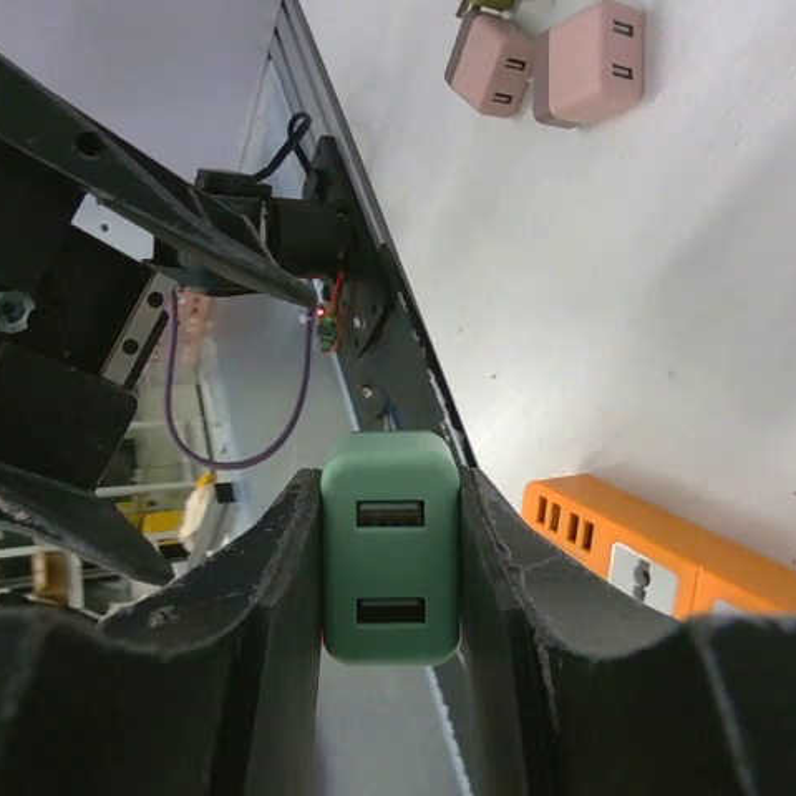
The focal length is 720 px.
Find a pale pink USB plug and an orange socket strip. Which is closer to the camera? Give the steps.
Pale pink USB plug: at (591, 45), depth ≈ 29.8 cm
Orange socket strip: at (659, 556), depth ≈ 26.8 cm
Comparison: 26.8 < 29.8
Closer to the camera: orange socket strip
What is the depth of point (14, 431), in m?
0.241
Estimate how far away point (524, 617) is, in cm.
7.4
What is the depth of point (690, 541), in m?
0.273
